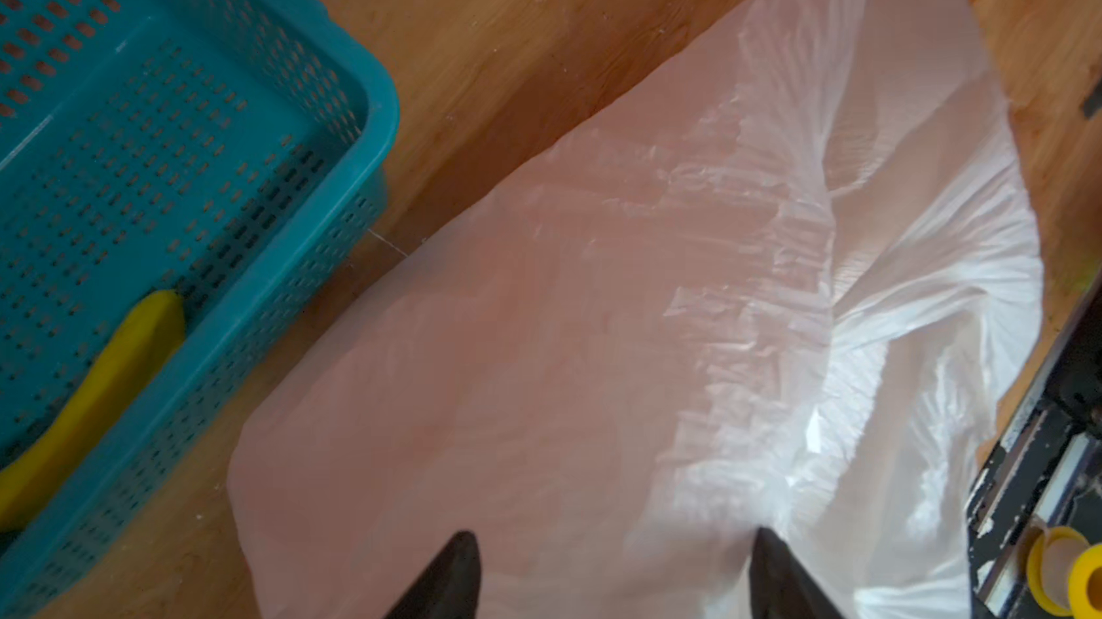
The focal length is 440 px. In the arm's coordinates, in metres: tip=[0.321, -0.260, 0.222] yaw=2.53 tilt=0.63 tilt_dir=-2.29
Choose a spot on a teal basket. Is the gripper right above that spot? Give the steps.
Teal basket: pixel (184, 118)
Where the gripper would land: (582, 434)
Offset right in the image ~ -0.261 m
Offset up in the image ~ 0.192 m
Image right, in the arm's axes = (cos(yaw), sin(yaw)) = (cos(2.53), sin(2.53)) = (-0.819, 0.574)
Image up, in the arm's axes = (-sin(yaw), cos(yaw)) = (-0.574, -0.819)
Move = offset right * image right + offset up * image up = -0.261 * (-0.819, 0.574) + 0.192 * (-0.574, -0.819) = (0.104, -0.307) m
Target = tip + move = (0.321, -0.260) + (0.104, -0.307) = (0.425, -0.567) m
Length of the move = sqrt(0.104**2 + (-0.307)**2) = 0.324 m
Lined up (within 0.02 m)? 0.324 >= 0.02, so no
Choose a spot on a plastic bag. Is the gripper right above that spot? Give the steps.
Plastic bag: pixel (713, 336)
Where the gripper would land: (582, 434)
Offset right in the image ~ 0.029 m
Offset up in the image ~ 0.045 m
Image right, in the arm's axes = (cos(yaw), sin(yaw)) = (cos(2.53), sin(2.53)) = (-0.819, 0.574)
Image up, in the arm's axes = (-sin(yaw), cos(yaw)) = (-0.574, -0.819)
Move = offset right * image right + offset up * image up = 0.029 * (-0.819, 0.574) + 0.045 * (-0.574, -0.819) = (-0.050, -0.020) m
Target = tip + move = (0.321, -0.260) + (-0.050, -0.020) = (0.271, -0.280) m
Length of the move = sqrt((-0.050)**2 + (-0.020)**2) = 0.054 m
Lined up (within 0.02 m)? 0.054 >= 0.02, so no
